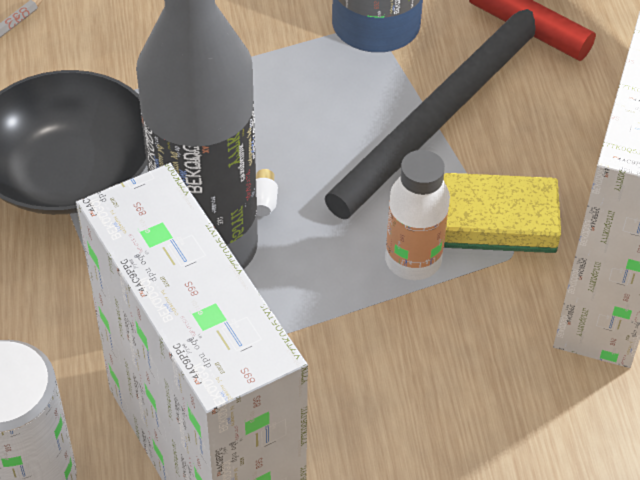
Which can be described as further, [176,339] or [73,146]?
[73,146]

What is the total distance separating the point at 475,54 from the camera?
1213 millimetres

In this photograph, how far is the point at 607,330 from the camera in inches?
40.54

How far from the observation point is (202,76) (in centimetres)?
94.1

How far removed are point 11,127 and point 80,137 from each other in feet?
0.177

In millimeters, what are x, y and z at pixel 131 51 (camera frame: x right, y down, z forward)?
(-157, -157, 1244)

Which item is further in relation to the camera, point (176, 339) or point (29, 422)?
point (29, 422)

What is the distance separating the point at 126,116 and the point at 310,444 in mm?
319

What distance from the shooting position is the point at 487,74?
3.961 ft

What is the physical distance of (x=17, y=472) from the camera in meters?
0.919

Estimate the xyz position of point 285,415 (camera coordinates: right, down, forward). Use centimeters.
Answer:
(-1.9, 9.8, 83.5)

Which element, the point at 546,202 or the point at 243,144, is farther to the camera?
the point at 546,202

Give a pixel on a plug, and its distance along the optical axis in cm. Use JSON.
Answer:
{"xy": [266, 192], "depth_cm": 112.4}

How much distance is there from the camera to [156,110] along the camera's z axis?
96.3 centimetres

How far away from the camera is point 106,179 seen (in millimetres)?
1151

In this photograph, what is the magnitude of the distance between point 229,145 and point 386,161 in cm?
18.8

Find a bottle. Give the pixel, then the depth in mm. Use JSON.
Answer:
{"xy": [417, 217], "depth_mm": 1043}

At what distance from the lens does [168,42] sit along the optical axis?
36.74 inches

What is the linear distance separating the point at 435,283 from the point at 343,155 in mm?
142
